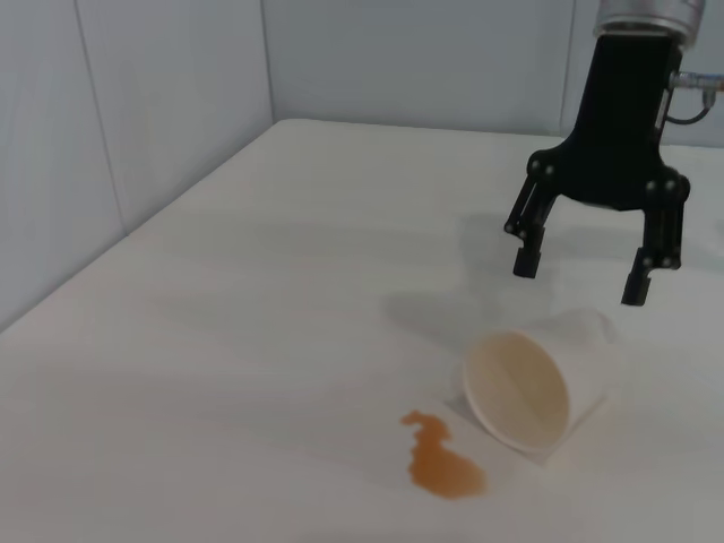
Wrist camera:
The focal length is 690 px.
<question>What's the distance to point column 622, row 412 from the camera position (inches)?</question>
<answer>17 inches</answer>
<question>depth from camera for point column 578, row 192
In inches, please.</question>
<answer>16 inches</answer>
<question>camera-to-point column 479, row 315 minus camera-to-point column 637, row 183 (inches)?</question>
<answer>5 inches</answer>
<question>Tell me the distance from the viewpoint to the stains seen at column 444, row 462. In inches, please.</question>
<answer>15 inches</answer>
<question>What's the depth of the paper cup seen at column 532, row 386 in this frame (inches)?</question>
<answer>16 inches</answer>
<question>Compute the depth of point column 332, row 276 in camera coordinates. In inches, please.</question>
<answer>23 inches</answer>
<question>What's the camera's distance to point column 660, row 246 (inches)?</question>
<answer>16 inches</answer>
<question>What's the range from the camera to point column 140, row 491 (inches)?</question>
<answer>15 inches</answer>
